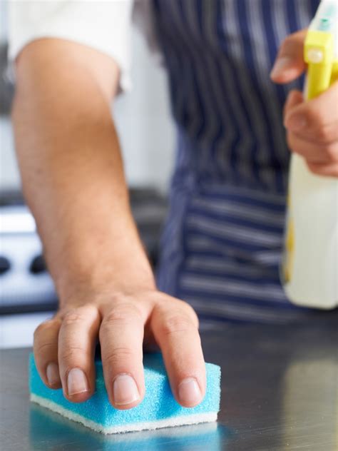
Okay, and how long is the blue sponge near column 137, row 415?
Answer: A ruler laid along the blue sponge near column 137, row 415 would read about 11.6 cm.
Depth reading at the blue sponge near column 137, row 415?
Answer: The estimated depth of the blue sponge near column 137, row 415 from the camera is 70.4 cm.
